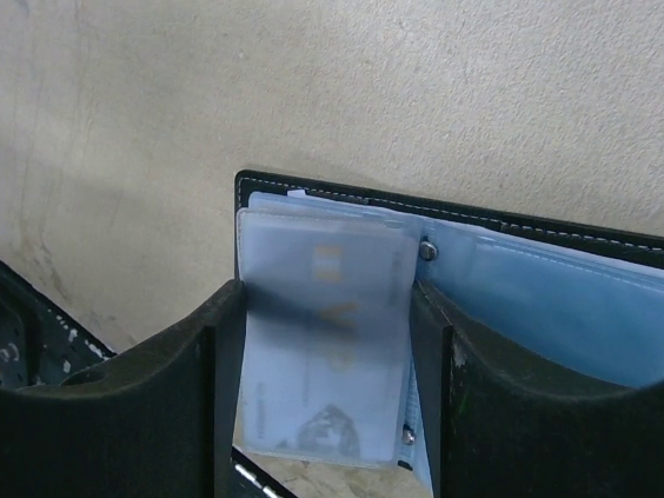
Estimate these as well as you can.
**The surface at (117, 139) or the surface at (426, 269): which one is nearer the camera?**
the surface at (426, 269)

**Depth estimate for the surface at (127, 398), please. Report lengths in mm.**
60 mm

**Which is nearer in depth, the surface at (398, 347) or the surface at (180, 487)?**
the surface at (180, 487)

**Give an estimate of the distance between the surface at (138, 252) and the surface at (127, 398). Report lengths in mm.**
189 mm

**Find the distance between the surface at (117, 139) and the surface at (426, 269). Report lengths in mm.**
163 mm

